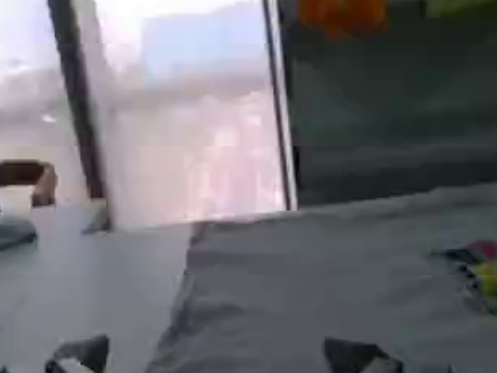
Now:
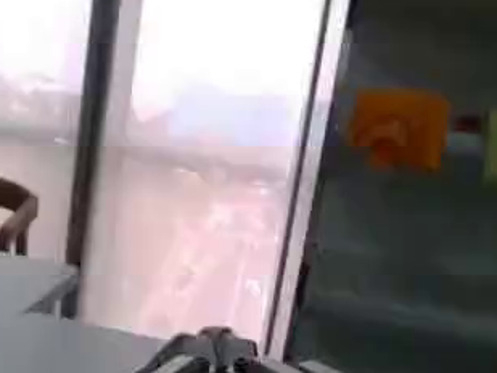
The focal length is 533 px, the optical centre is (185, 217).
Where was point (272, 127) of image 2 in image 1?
[239, 35]
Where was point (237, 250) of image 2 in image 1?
[241, 156]
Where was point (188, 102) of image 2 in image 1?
[156, 36]
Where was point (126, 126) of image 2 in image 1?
[108, 80]
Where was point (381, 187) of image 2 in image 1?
[350, 56]
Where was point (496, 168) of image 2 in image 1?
[437, 4]
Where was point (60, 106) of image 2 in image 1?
[37, 84]
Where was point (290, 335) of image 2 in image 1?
[301, 204]
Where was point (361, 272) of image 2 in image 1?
[351, 137]
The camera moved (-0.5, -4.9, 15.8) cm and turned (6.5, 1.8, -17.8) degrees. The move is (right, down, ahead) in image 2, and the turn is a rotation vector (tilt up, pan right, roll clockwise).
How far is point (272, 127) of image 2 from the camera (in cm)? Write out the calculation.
In image 1: (239, 35)
Lens distortion: small
With the camera's turn undone = (239, 35) rotated by (-6.5, -1.8, 17.8) degrees = (263, 121)
Parallax in x = 263 − 272 = -9 px, too small to triangulate
Estimated depth ≈ 167.2 cm
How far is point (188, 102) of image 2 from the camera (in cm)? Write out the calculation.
In image 1: (156, 36)
Lens distortion: small
With the camera's turn undone = (156, 36) rotated by (-6.5, -1.8, 17.8) degrees = (186, 98)
Parallax in y = 98 − 102 = -4 px, too small to triangulate
Estimated depth ≈ 170.9 cm
